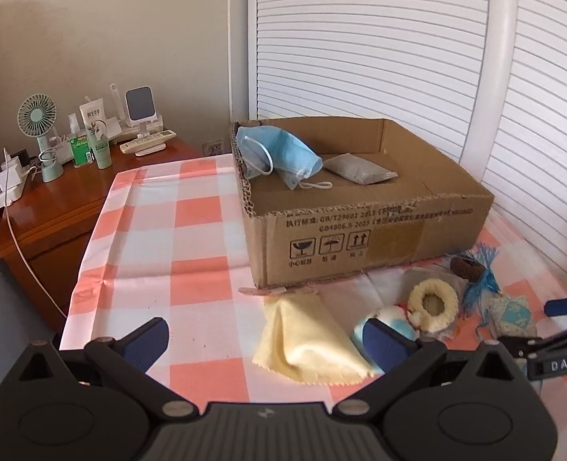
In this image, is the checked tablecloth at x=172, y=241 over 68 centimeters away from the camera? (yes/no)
No
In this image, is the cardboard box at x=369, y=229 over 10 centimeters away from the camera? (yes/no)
Yes
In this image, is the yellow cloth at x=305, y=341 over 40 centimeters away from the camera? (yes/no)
No
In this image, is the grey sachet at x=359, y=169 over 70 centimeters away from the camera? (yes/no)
No
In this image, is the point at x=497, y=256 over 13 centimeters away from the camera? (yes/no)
Yes
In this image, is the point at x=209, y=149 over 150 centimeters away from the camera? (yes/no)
No
